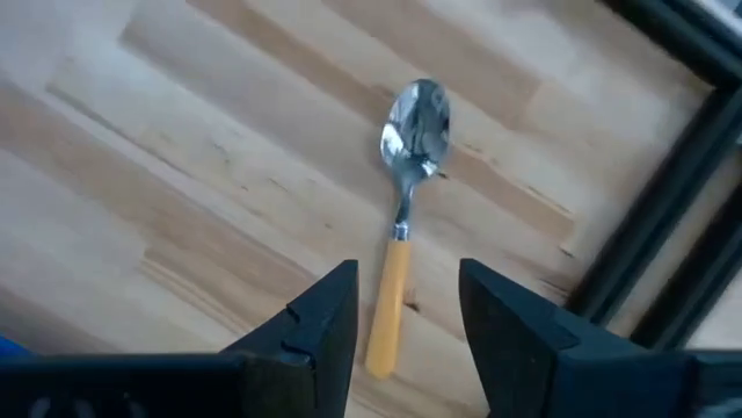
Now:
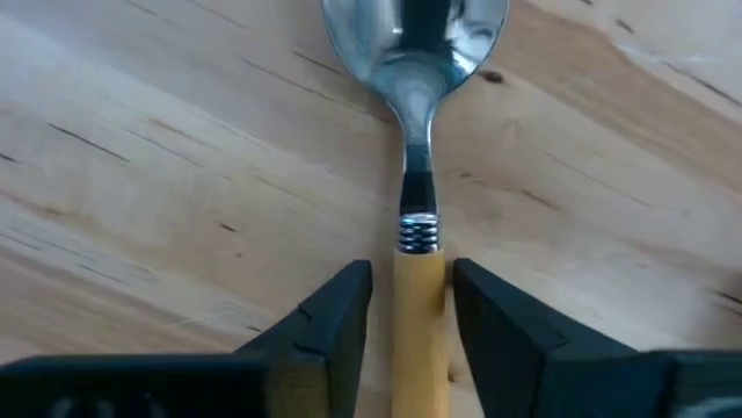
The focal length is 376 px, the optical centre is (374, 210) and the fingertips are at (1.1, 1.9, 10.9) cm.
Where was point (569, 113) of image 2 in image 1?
[472, 191]
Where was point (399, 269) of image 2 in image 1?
[390, 247]
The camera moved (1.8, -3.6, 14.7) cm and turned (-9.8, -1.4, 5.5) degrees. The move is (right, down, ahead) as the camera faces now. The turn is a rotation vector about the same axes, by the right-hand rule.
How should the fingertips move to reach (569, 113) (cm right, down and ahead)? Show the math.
Same point in image 1: (472, 191)
Lens distortion: small
Without the rotation = (472, 191) rotated by (9.8, 1.4, -5.5) degrees = (479, 115)
Disparity in x = 479 - 569 = -90 px
Pixels from centre = 479 - 374 = 105 px
Depth = (focal length * move right - pixels from centre * move ahead) / disparity = (376 * 1.8 - 105 * 14.7) / (-90) = (676.8 - 1543.5) / (-90) = -866.7 / (-90) = 9.6 cm
Right of the camera = (x - centre x) * depth / focal length = (569 - 374) * 9.6 / 376 = 5.0 cm
Down from the camera = (y - centre y) * depth / focal length = (113 - 210) * 9.6 / 376 = -2.5 cm
Offset = (right, down, depth) - fingertips = (5.0, -2.5, 9.6) - (1.1, 1.9, 10.9) = (3.9, -4.4, -1.3) cm
Would closing now pinch that exact spot? no
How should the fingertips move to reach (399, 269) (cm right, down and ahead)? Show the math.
Same point in image 1: (390, 247)
Lens distortion: small
Without the rotation = (390, 247) rotated by (9.8, 1.4, -5.5) degrees = (400, 180)
Disparity in y = 180 - 269 = -89 px
Pixels from centre = 180 - 210 = -30 px
Depth = (focal length * move down - pixels from centre * move ahead) / disparity = (376 * (-3.6) - (-30) * 14.7) / (-89) = (-1353.6 - (-441)) / (-89) = -912.6 / (-89) = 10.3 cm
Right of the camera = (x - centre x) * depth / focal length = (399 - 374) * 10.3 / 376 = 0.7 cm
Down from the camera = (y - centre y) * depth / focal length = (269 - 210) * 10.3 / 376 = 1.6 cm
Offset = (right, down, depth) - fingertips = (0.7, 1.6, 10.3) - (1.1, 1.9, 10.9) = (-0.4, -0.3, -0.6) cm
Would closing now pinch that exact spot? yes
